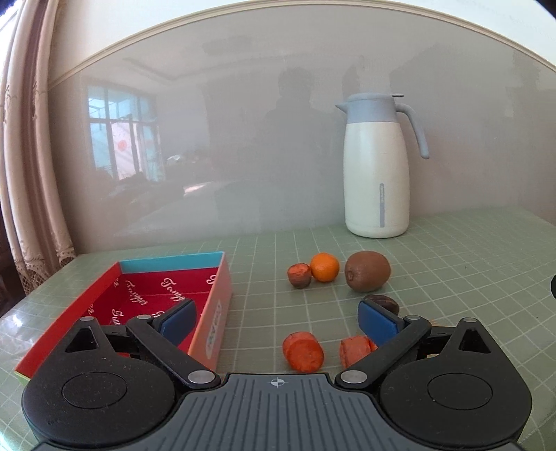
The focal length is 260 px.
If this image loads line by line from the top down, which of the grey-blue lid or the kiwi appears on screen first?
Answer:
the grey-blue lid
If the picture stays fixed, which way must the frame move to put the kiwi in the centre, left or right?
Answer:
right
